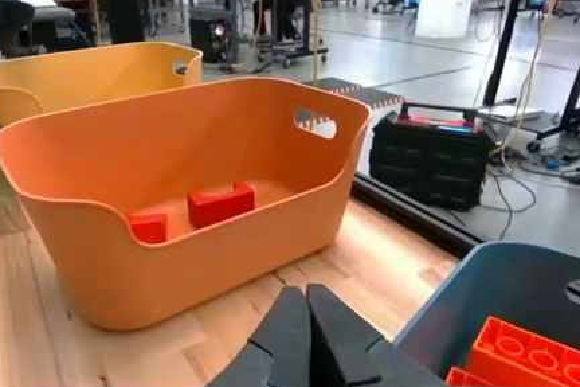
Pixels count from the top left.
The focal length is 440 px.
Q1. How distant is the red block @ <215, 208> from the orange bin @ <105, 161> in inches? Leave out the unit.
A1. 4.4

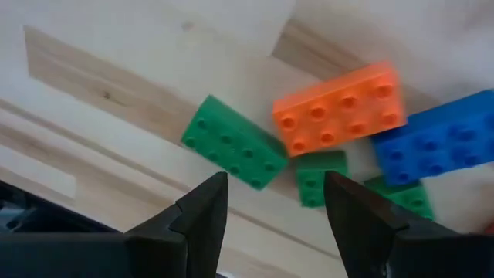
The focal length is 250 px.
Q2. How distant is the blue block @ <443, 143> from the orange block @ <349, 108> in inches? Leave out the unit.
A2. 2.1

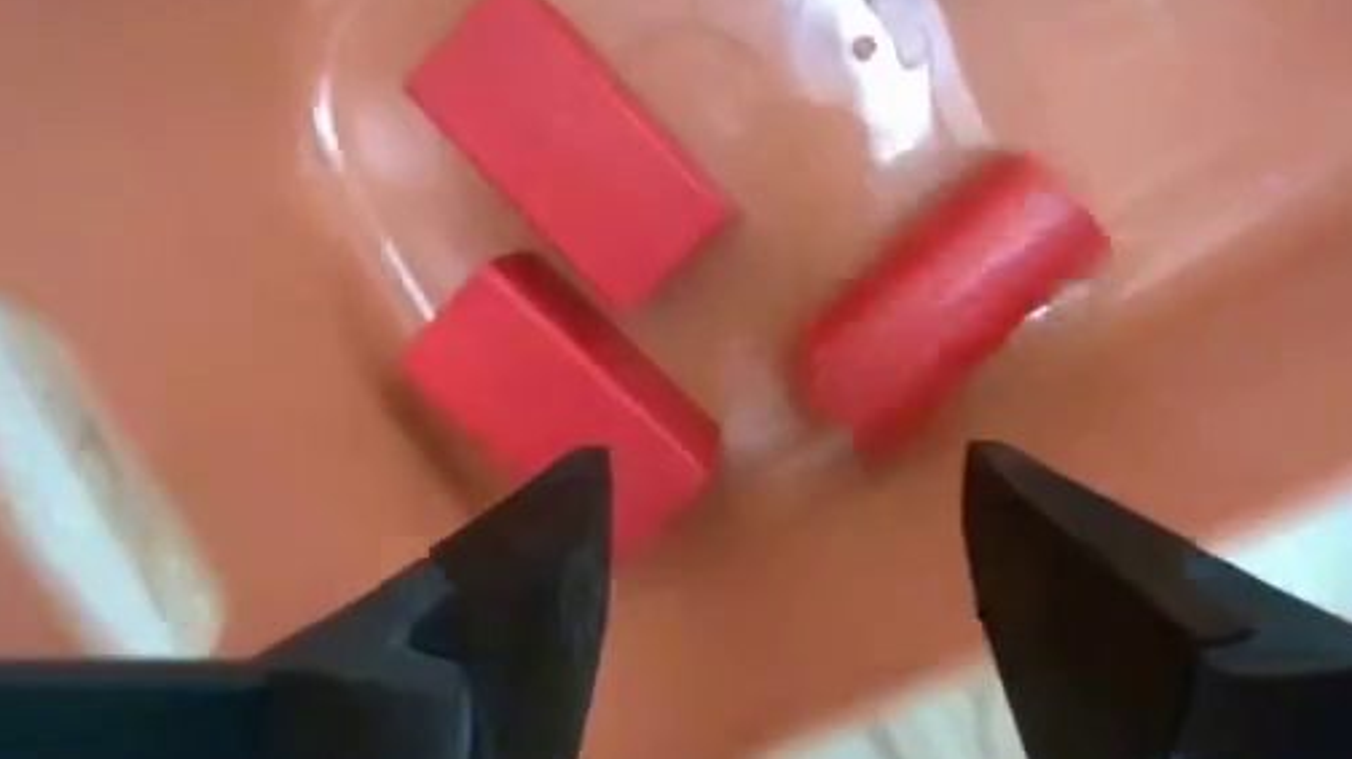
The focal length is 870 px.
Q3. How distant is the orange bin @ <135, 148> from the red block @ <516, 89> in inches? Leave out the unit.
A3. 2.7

